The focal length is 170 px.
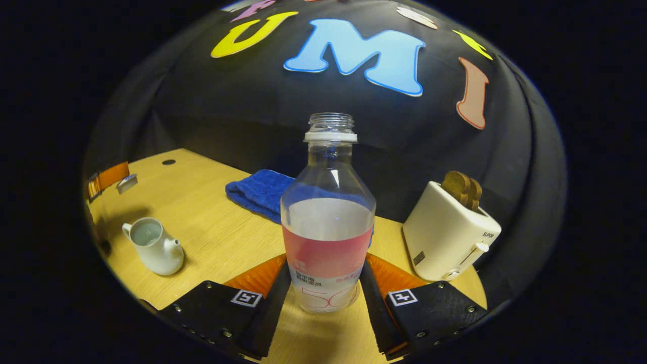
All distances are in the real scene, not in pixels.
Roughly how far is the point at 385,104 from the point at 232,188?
0.42m

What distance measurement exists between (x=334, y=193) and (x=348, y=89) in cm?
36.2

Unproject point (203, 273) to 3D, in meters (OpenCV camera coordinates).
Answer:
(-0.164, 0.135, 0.139)

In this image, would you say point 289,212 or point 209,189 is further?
point 209,189

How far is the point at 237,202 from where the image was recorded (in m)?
0.31

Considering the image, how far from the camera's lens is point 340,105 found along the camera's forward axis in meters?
0.34

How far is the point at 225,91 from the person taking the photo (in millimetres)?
346

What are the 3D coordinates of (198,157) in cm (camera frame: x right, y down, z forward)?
(-48.8, -12.6, 47.5)

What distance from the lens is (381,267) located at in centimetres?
10.0

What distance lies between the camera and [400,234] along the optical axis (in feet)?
1.20

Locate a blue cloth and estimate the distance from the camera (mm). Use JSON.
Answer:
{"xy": [258, 192], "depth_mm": 318}

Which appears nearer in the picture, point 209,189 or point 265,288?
point 265,288

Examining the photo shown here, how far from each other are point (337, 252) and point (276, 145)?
0.40 meters

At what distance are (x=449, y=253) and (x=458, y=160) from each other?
32.6cm

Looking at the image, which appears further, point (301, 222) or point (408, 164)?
point (408, 164)

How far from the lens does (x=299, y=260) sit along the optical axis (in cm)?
8.1

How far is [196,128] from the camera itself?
16.74 inches

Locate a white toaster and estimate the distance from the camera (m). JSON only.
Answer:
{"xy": [447, 232], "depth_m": 0.190}

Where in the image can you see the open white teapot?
(153, 246)

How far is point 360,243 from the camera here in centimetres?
7.9
